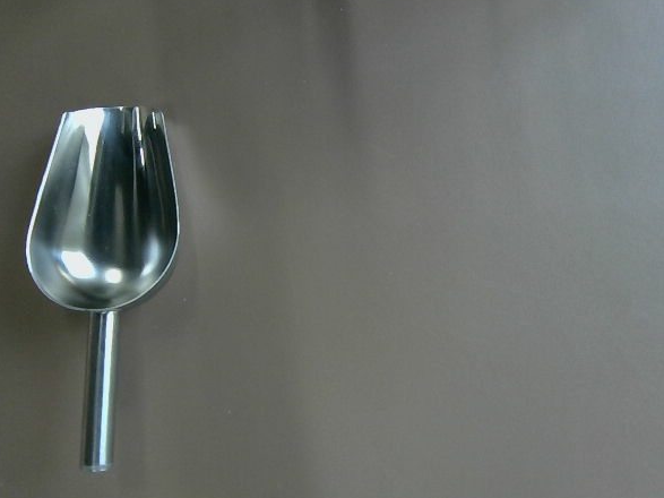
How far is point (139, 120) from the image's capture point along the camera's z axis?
37.4cm

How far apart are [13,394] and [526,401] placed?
36.0 cm

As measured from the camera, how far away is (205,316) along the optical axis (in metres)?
0.37

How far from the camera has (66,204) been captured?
0.35 meters

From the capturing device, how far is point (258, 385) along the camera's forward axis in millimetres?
367

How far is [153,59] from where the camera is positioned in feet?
1.24

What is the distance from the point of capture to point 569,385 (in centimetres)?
35.9

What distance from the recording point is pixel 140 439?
369 mm

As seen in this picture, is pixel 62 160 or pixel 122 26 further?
pixel 122 26

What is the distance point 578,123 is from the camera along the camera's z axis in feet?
1.20

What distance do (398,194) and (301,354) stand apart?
0.13 metres

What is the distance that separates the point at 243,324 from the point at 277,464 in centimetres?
9.9

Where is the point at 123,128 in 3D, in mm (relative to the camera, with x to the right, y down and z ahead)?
(-147, -85, 371)

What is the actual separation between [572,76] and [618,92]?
0.03m

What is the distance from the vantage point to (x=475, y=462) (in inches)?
14.16

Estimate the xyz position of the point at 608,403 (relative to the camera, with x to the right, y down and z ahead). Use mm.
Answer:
(190, 106, 358)

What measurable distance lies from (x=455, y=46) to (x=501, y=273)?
164mm

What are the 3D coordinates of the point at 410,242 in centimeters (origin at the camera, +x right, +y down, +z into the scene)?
(5.5, -0.4, 36.7)

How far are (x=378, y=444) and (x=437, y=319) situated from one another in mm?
95
